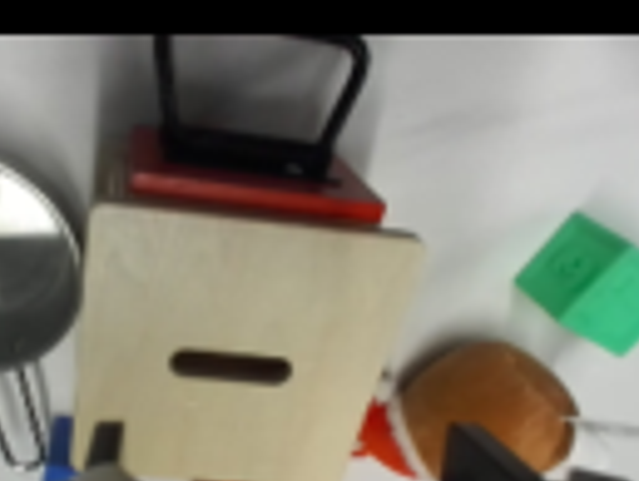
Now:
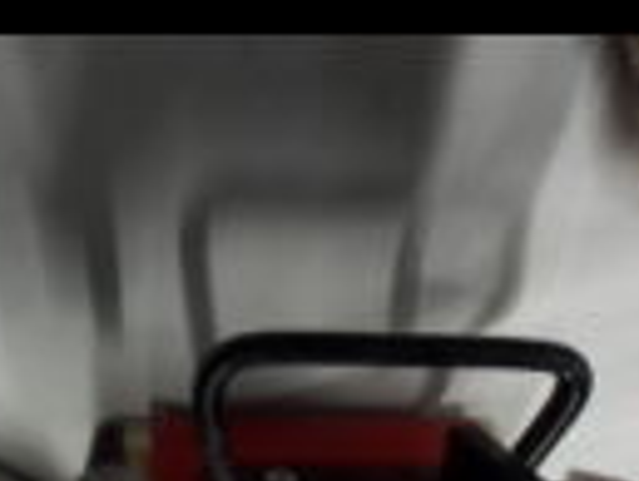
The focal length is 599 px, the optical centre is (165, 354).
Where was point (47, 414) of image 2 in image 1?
[66, 129]
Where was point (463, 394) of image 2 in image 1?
hidden
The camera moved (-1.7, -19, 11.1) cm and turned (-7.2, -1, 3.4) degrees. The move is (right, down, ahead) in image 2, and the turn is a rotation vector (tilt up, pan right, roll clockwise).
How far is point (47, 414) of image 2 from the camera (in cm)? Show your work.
Match in image 1: (66, 129)
Lens distortion: small
With the camera's turn undone = (66, 129) rotated by (7.2, 1, -3.4) degrees = (55, 46)
Disparity in y = 46 - 414 = -368 px
Pixels from centre = 46 - 354 = -308 px
Depth = (focal length * move down - pixels from centre * move ahead) / disparity = (599 * (-19) - (-308) * 11.1) / (-368) = (-11381 - (-3418.8)) / (-368) = -7962.2 / (-368) = 21.6 cm
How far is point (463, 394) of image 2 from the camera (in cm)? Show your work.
Match in image 1: hidden, so can't triangulate
Estimated depth: about 22.2 cm
